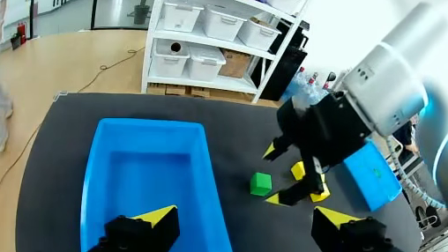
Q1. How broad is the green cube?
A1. 3.9 cm.

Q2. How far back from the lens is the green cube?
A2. 31.6 cm.

